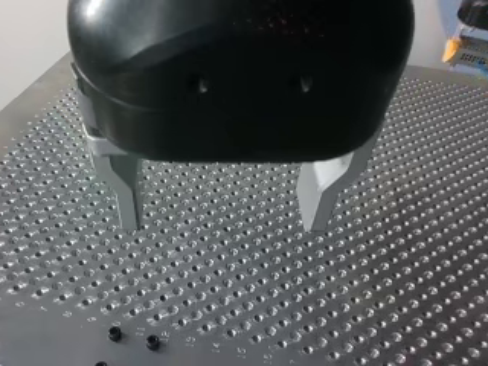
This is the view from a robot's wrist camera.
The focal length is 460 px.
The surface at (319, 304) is 0.0 centimeters above the table.
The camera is 30.9 centimeters above the table.
